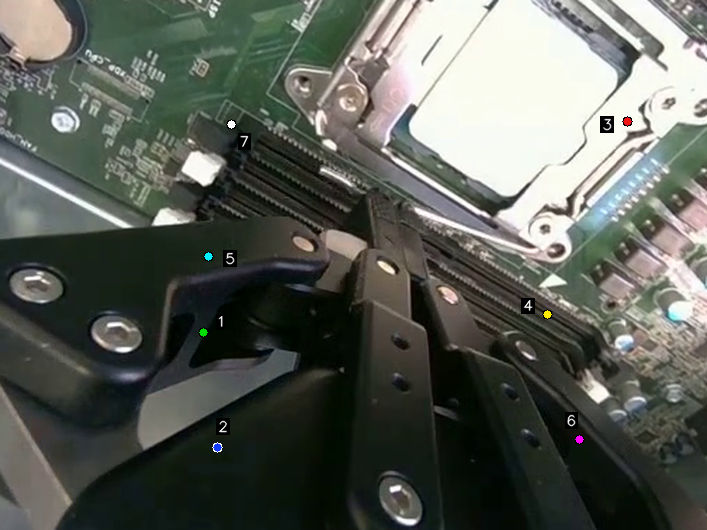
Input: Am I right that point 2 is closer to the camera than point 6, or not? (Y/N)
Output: Y
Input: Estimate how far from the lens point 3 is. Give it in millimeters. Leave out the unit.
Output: 149
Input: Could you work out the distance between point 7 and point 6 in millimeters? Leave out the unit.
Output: 118
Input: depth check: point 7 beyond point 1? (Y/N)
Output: Y
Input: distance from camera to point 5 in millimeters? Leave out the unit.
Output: 93
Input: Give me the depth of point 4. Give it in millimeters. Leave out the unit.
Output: 191
